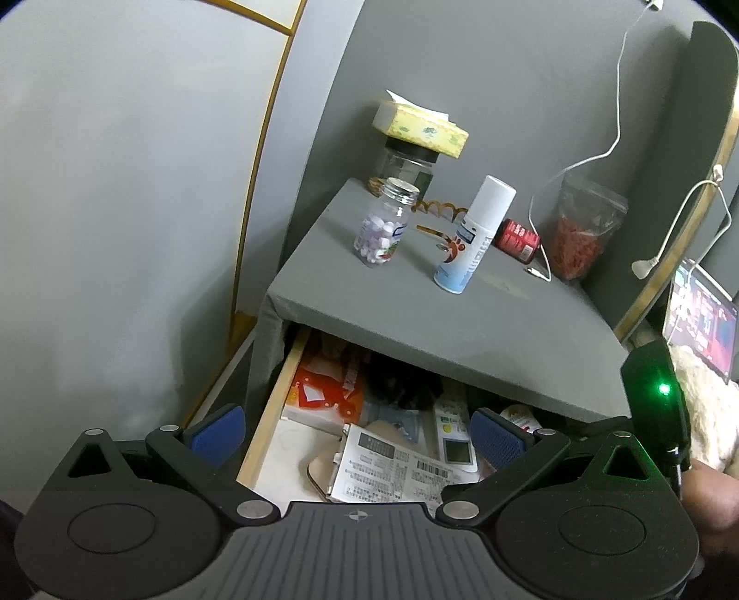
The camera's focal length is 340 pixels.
Comparing pixel (638, 216) with the pill bottle at (382, 224), the nearer to the camera is the pill bottle at (382, 224).
Seen from the camera, the white spray can at (474, 236) lies at a depth of 324 millimeters.
Measured from the camera, the red bottle at (517, 236) is 535 millimeters away.
In camera coordinates, pixel (80, 218) has a depth of 171 millimeters.
